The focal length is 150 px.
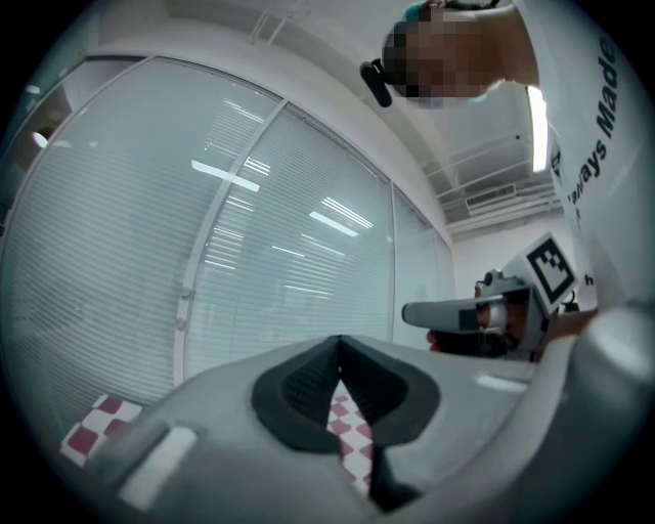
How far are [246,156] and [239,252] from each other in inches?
16.69

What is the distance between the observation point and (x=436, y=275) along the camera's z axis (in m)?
1.677

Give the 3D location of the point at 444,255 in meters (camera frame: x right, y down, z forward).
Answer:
(1.721, -0.081, 2.102)

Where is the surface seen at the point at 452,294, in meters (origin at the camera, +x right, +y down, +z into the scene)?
(1.953, 0.556, 2.141)

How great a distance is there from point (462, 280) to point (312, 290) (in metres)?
2.932

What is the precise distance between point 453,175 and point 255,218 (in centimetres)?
289.3

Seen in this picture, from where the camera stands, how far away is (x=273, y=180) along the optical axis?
2.059ft

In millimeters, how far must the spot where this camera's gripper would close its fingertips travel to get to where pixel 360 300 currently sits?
757

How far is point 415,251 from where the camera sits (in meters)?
1.378

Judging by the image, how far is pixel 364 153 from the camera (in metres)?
1.108

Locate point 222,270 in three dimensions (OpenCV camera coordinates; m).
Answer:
(-0.380, 0.035, 0.458)

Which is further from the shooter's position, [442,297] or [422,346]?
[442,297]

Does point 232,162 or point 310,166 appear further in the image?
point 310,166

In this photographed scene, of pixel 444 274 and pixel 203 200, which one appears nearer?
pixel 203 200

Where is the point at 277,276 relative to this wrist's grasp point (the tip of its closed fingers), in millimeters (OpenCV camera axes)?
(-229, 11, 473)

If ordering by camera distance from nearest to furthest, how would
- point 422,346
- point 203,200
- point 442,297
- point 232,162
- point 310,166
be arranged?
point 203,200 < point 232,162 < point 310,166 < point 422,346 < point 442,297

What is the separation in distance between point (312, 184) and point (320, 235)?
290 millimetres

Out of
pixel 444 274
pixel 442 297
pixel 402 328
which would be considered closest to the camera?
pixel 402 328

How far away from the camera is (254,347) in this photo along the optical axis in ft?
1.560

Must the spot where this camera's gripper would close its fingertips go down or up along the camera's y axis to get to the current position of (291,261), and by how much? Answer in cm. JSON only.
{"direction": "up", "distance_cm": 4.9}

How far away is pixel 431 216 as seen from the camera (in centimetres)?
191.5

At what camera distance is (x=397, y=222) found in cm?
125.0

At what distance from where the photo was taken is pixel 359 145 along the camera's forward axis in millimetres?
1083

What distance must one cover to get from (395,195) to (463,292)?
7.409ft

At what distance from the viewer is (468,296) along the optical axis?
215.5 cm

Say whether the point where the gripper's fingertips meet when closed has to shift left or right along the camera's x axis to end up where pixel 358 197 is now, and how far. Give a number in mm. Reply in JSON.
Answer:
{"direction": "right", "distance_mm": 159}

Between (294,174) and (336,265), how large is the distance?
510 millimetres
